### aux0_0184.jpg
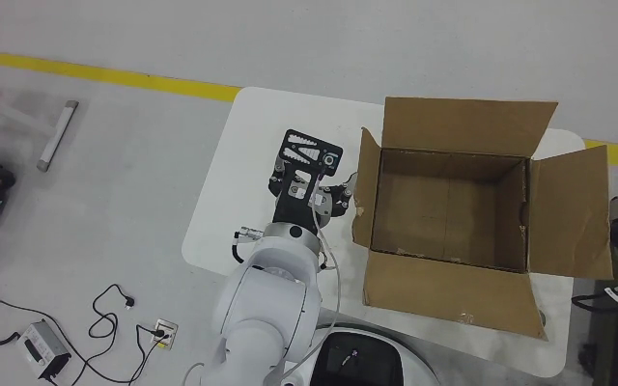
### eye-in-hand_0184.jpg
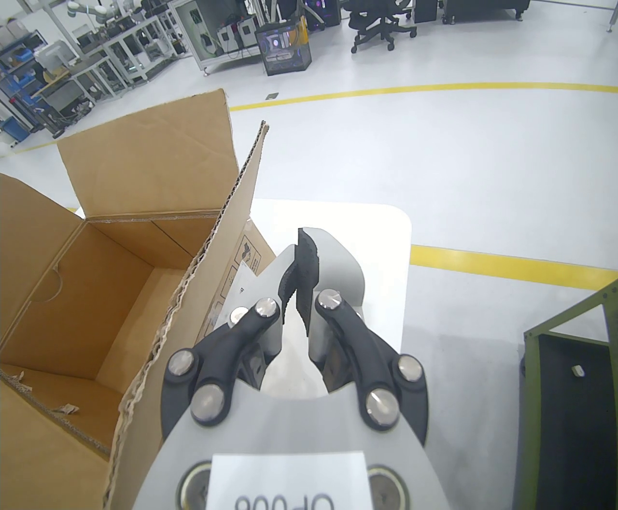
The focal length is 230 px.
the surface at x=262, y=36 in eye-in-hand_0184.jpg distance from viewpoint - 2221 millimeters
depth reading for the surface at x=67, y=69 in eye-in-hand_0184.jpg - 3374 millimeters
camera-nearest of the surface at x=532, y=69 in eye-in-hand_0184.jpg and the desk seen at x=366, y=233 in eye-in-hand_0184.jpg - The desk seen at x=366, y=233 in eye-in-hand_0184.jpg
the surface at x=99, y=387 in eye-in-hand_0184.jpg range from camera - 340 millimeters
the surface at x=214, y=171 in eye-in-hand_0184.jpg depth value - 250 millimeters
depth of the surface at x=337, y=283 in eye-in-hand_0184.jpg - 104 millimeters
